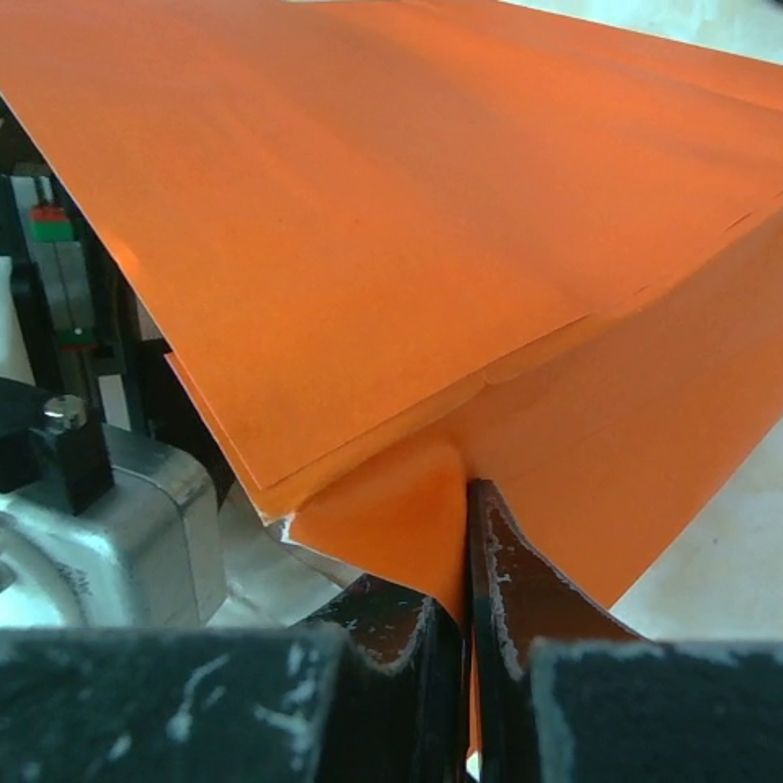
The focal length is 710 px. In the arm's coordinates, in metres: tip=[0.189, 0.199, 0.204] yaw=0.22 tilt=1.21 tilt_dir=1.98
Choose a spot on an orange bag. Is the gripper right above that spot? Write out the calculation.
Orange bag: pixel (490, 227)
Spot straight below the gripper: (469, 493)
Gap right in the image ≈ 0.009 m
Gap up in the image ≈ 0.056 m
Image right, in the arm's axes = (cos(yaw), sin(yaw)) = (cos(0.22), sin(0.22)) = (0.976, 0.218)
Image up, in the arm's axes = (-sin(yaw), cos(yaw)) = (-0.218, 0.976)
Move = gap right · image right + gap up · image up = 0.009 · (0.976, 0.218) + 0.056 · (-0.218, 0.976) = (-0.003, 0.057) m
Goal = tip + move = (0.189, 0.199) + (-0.003, 0.057) = (0.186, 0.256) m
Length of the move = √((-0.003)² + 0.057²) = 0.057 m
Lined up (within 0.02 m)? 0.057 ≥ 0.02, so no
